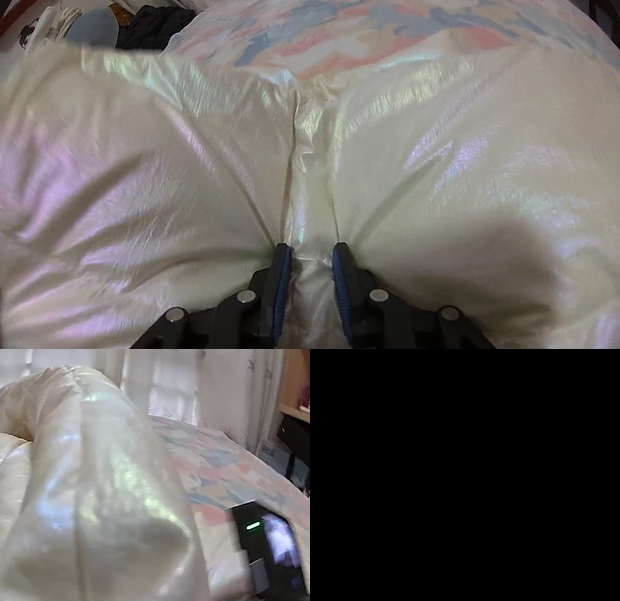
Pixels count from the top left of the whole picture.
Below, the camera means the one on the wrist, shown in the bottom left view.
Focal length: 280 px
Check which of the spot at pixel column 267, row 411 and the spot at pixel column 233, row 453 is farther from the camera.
the spot at pixel column 267, row 411
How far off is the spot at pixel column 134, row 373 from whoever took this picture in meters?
1.32 meters
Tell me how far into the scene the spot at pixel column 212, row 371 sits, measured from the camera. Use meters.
1.34 meters
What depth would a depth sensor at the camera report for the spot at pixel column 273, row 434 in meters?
1.43 meters
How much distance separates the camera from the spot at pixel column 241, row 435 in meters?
1.35 meters
